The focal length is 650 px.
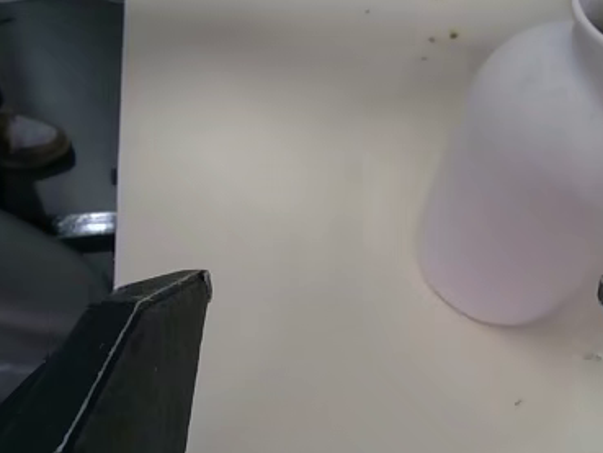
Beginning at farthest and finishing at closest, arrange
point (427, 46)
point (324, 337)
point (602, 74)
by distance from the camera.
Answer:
point (427, 46)
point (324, 337)
point (602, 74)

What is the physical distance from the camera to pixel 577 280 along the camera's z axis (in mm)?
254

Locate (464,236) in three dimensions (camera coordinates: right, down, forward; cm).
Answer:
(6.3, 0.4, 24.5)

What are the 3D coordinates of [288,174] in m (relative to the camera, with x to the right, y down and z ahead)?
(-0.006, -0.026, 0.318)

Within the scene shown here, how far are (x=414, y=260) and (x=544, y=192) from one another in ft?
0.33

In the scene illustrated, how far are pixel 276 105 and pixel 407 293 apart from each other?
4.89 inches

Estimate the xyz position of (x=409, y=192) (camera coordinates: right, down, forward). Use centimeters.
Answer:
(5.4, -1.7, 32.1)

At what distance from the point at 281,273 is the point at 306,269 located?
0.01 metres

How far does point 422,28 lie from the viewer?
0.39 m

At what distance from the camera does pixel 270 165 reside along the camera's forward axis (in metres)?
0.32

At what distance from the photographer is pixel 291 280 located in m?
0.29

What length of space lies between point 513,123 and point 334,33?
0.648 feet

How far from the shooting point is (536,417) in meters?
0.26

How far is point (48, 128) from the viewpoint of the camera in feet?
3.58

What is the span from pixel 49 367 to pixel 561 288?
0.747 ft

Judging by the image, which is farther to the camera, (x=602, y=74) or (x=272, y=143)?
(x=272, y=143)

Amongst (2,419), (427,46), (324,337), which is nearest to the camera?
(2,419)

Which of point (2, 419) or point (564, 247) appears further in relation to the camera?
point (564, 247)

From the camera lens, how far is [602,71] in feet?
0.61

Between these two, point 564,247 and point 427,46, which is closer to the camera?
point 564,247

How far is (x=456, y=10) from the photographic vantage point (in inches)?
15.96

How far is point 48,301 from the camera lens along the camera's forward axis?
0.49 m

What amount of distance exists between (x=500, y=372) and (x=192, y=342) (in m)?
0.21
